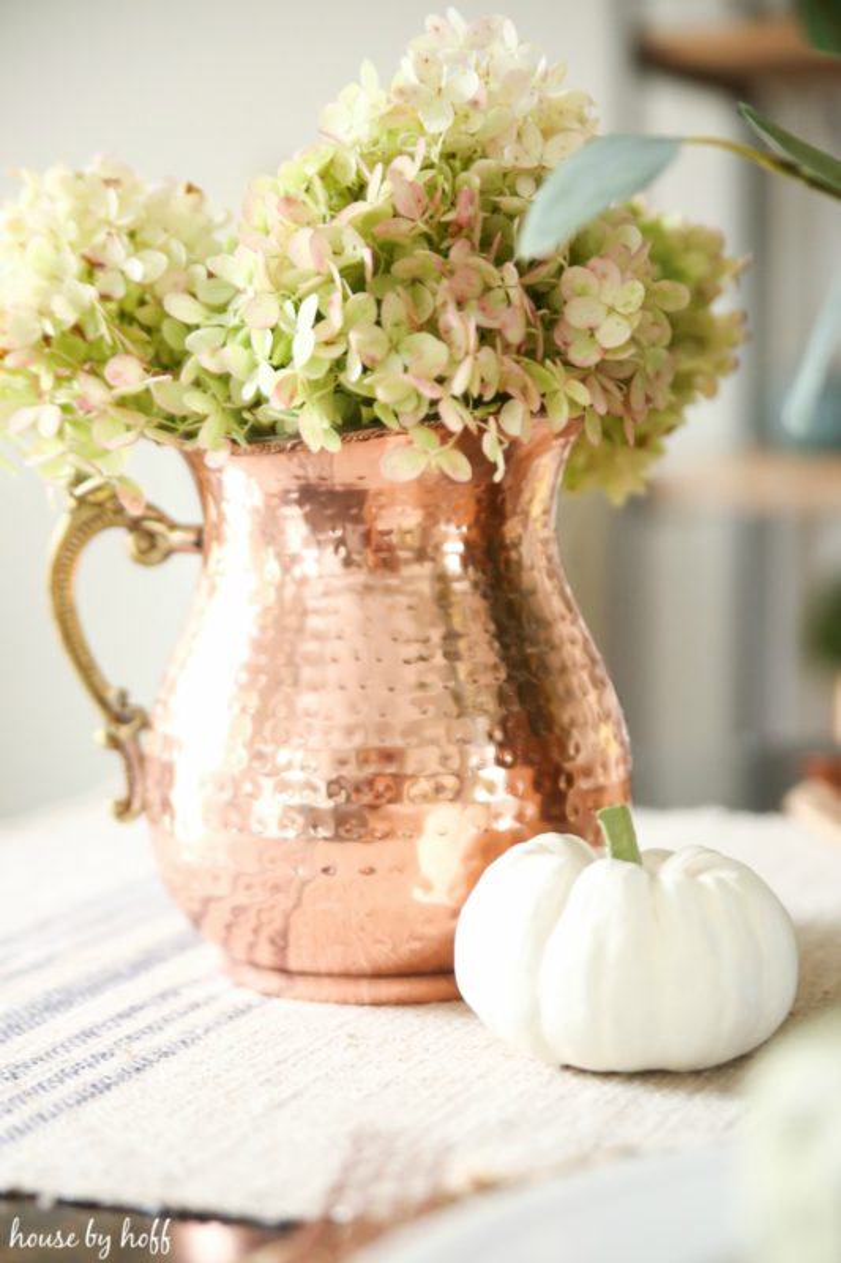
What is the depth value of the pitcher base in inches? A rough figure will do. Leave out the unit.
33
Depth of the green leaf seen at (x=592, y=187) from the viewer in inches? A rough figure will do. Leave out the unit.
27
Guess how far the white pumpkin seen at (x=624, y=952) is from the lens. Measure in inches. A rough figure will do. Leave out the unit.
29
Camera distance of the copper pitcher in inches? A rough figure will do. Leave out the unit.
32
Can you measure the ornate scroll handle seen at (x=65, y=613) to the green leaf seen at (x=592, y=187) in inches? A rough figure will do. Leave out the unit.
12
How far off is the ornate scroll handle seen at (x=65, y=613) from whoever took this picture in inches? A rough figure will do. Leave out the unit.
35
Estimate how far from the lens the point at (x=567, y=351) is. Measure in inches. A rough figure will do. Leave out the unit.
31
